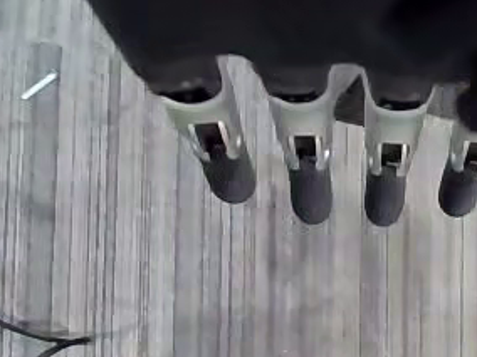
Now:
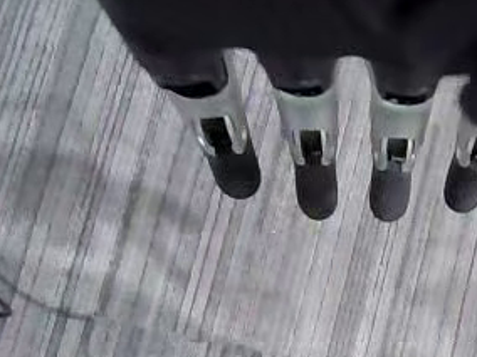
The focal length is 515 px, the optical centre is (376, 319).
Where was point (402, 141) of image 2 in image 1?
on the gripper
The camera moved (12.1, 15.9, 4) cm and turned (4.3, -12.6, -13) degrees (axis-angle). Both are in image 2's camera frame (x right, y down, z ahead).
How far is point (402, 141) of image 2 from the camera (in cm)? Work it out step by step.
In image 1: it moves with the camera, so can't triangulate
Depth by eye ≈ 19.4 cm
